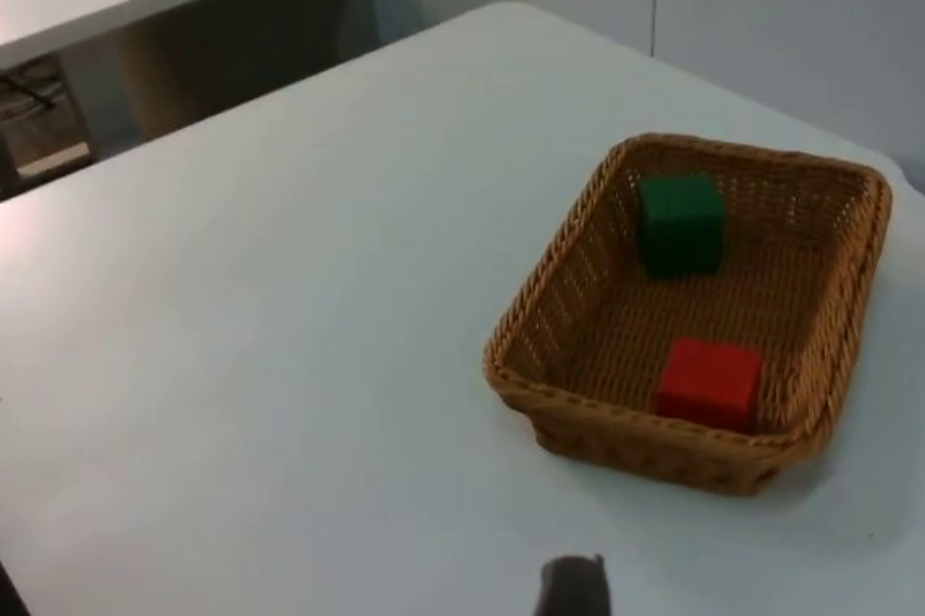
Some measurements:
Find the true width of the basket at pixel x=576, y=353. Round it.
19 centimeters
